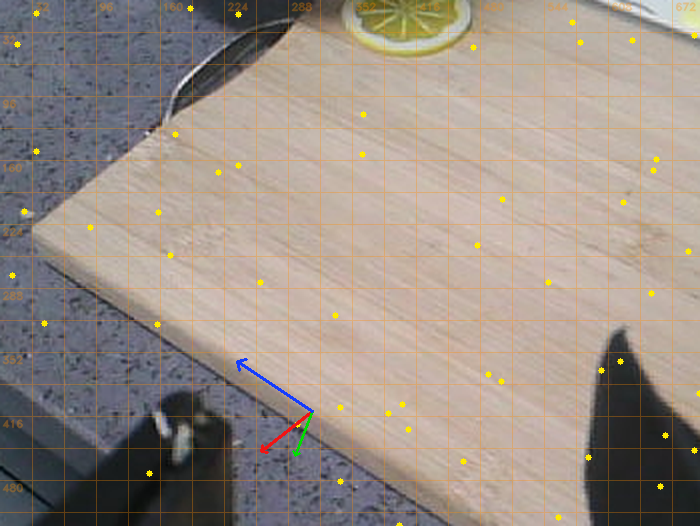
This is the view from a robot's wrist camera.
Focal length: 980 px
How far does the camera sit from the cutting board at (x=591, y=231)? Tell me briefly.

35.4 centimeters or so.

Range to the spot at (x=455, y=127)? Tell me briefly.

About 39.1 centimeters from the camera.

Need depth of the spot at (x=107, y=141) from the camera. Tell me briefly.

It's about 41.5 centimeters away.

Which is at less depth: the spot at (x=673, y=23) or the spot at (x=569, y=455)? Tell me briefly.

The spot at (x=569, y=455) sits closer.

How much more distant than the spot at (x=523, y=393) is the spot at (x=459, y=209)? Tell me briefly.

Just about 5.0 centimeters.

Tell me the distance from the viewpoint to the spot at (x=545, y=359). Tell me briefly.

Estimated at 32.1 centimeters.

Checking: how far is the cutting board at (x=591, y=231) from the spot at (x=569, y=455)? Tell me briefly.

9.1 centimeters

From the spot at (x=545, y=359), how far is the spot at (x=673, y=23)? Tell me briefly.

Estimated: 19.6 centimeters.

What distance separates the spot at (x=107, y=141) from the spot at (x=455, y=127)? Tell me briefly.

My estimate is 14.6 centimeters.

